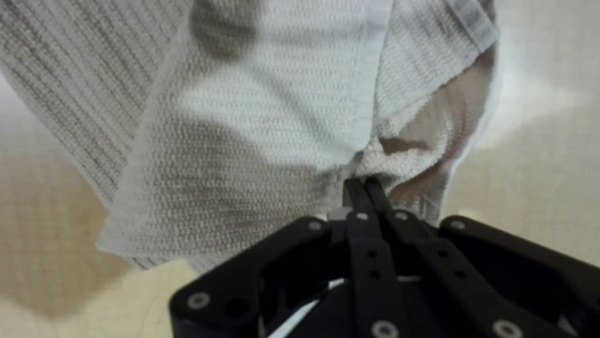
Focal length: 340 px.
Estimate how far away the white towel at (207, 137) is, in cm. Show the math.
Physical size: about 21.0 cm
Edges: (56, 137), (475, 137)
Size in the image = 475 - 56 = 419 px
Depth = focal length * physical size / size in the image = 340 * 21.0 / 419 = 17.0 cm
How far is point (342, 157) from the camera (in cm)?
17.0
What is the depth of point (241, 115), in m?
0.160
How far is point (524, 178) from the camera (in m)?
0.206
